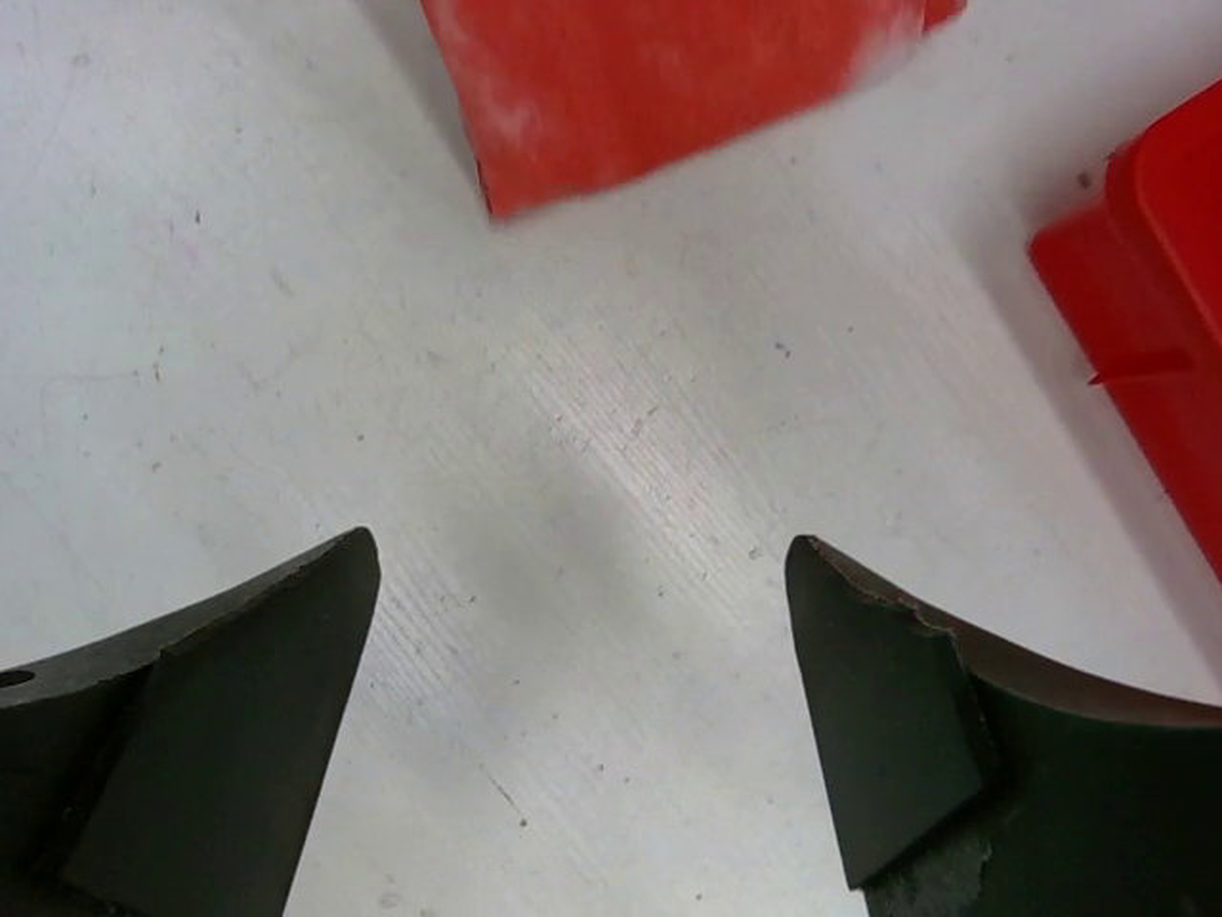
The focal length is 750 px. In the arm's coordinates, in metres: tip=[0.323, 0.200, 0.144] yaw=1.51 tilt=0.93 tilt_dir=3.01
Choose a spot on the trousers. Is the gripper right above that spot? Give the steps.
Trousers: pixel (650, 79)
Spot straight below the gripper: (560, 528)
Gap right in the image ~ 0.028 m
Gap up in the image ~ 0.154 m
Image right, in the arm's axes = (cos(yaw), sin(yaw)) = (cos(1.51), sin(1.51)) = (0.061, 0.998)
Image up, in the arm's axes = (-sin(yaw), cos(yaw)) = (-0.998, 0.061)
Move = gap right * image right + gap up * image up = 0.028 * (0.061, 0.998) + 0.154 * (-0.998, 0.061) = (-0.152, 0.037) m
New position = tip + move = (0.323, 0.200) + (-0.152, 0.037) = (0.171, 0.237) m
Distance to move = sqrt((-0.152)**2 + 0.037**2) = 0.156 m
Lined up (within 0.02 m)? 0.156 >= 0.02, so no
